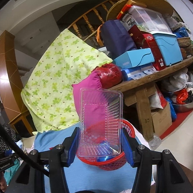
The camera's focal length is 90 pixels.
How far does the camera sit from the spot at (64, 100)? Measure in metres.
~1.233 metres

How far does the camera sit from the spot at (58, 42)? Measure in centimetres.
~121.1 centimetres

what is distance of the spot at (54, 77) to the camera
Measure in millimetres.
~1226 millimetres

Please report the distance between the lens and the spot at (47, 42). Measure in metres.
~2.737 metres

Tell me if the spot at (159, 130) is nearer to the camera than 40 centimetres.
no

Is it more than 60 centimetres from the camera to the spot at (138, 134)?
no

